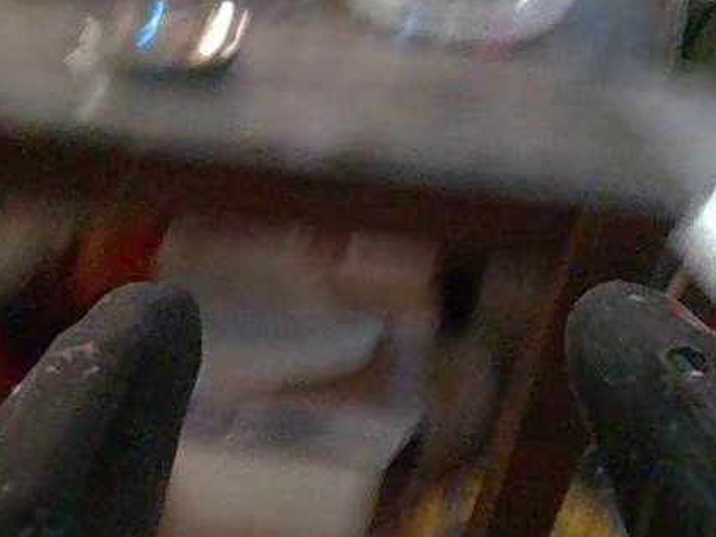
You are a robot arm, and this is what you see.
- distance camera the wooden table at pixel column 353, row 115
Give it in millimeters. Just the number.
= 474
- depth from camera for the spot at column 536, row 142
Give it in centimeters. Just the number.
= 47.2
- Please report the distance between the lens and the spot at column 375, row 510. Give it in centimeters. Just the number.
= 94.6
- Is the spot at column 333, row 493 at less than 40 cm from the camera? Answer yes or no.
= no
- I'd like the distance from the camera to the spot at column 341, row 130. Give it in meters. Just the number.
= 0.449
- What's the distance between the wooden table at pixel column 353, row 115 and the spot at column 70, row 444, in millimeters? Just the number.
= 429
